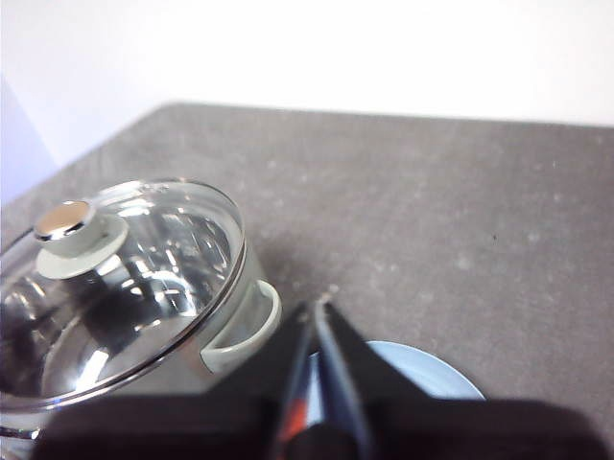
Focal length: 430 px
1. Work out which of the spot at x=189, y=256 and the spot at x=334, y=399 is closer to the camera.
The spot at x=334, y=399.
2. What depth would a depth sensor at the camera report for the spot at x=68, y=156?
Roughly 1462 mm.
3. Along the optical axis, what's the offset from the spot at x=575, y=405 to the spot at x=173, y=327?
Roughly 133 mm.
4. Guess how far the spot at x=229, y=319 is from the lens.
Roughly 315 mm.
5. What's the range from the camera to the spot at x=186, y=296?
Roughly 475 mm.
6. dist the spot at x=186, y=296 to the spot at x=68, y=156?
Roughly 1243 mm.
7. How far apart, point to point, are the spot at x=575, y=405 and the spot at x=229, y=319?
Roughly 277 mm.
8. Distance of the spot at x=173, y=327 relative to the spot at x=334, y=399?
Roughly 416 mm.
